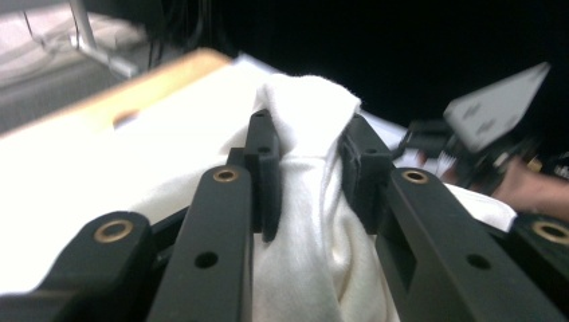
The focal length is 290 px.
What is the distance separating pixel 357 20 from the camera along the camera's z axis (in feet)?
3.548

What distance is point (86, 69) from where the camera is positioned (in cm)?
159.9

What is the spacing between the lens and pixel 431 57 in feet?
3.283

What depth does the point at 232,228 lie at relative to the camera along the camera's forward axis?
2.40 inches

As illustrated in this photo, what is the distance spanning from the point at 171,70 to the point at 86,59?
60.28 inches

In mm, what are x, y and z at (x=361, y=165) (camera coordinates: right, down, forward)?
(23, 1, 87)

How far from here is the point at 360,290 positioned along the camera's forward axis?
3.32 inches

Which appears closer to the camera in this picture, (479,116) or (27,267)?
(27,267)

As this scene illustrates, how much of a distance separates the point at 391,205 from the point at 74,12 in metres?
2.061

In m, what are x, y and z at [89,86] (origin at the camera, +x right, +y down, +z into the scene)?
(-1.011, -0.386, 1.495)

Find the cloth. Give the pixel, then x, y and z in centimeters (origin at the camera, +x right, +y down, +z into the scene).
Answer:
(312, 167), at (0.9, 0.2, 9.1)

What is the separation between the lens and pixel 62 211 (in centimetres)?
28.8

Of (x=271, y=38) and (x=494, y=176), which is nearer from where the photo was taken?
(x=494, y=176)

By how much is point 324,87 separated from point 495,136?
10.21 inches

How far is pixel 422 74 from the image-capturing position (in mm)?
1036

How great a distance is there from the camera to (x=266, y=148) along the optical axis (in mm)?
90

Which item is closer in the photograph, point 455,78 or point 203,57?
point 203,57

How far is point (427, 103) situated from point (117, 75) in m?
1.566
